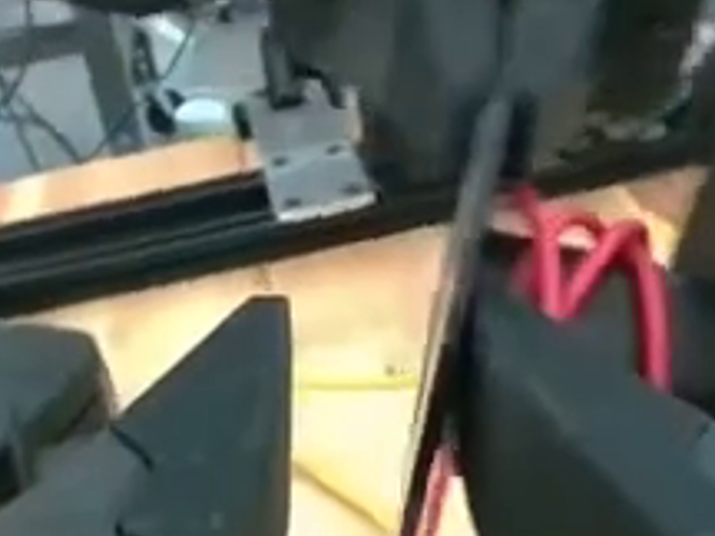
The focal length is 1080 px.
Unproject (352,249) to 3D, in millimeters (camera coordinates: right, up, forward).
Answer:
(-4, 10, 542)

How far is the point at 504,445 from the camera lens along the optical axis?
0.279 ft

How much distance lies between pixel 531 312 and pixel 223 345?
29 mm

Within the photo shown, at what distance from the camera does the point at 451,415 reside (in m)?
0.102

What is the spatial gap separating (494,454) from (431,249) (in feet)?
1.456

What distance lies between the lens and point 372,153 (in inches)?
22.58

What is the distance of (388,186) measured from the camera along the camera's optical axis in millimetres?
549

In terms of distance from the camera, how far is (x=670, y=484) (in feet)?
0.225

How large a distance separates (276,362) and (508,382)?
0.060 ft

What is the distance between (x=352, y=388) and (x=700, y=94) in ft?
0.786

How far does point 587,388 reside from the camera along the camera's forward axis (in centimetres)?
8.3

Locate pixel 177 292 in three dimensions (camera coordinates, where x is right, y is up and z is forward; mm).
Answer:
(-90, -12, 531)

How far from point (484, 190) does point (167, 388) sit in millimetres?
50

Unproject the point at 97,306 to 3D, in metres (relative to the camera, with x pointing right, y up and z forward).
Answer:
(-0.130, -0.018, 0.533)

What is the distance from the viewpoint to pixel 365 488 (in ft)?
1.295

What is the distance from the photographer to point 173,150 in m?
0.685

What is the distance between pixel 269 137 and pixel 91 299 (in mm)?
149

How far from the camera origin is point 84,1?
0.207 m
